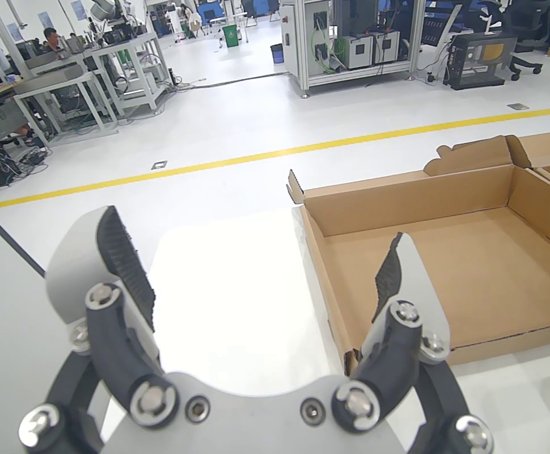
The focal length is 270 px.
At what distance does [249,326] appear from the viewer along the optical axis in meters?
0.327

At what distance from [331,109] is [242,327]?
262.5 cm

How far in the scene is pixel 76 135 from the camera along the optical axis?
3.041 meters

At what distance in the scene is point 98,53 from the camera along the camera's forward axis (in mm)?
2758

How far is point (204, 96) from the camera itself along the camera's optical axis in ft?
11.289

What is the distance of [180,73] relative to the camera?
4.443m

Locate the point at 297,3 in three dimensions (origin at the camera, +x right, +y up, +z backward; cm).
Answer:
(21.4, 203.1, -237.0)

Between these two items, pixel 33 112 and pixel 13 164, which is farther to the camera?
pixel 33 112

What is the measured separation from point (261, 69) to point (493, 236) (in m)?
4.371

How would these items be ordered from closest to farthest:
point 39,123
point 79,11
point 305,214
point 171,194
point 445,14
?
1. point 305,214
2. point 171,194
3. point 445,14
4. point 39,123
5. point 79,11

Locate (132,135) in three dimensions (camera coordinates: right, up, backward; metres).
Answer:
(-1.537, 0.993, -2.790)

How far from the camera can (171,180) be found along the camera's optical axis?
198.9 cm

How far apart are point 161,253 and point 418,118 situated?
2407mm

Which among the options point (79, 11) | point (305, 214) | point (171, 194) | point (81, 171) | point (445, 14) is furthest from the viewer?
point (79, 11)

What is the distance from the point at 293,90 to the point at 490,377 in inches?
130.74

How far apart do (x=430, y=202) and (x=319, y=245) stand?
200 millimetres

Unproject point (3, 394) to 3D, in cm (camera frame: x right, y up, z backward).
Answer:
(-40.1, -25.0, -34.7)

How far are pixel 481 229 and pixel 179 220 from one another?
60.06 inches

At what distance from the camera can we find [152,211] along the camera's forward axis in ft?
5.687

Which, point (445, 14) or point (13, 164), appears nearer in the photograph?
point (13, 164)

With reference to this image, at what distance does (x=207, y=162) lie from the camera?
7.000 feet

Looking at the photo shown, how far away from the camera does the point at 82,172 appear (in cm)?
230.8

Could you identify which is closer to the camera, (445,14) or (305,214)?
(305,214)
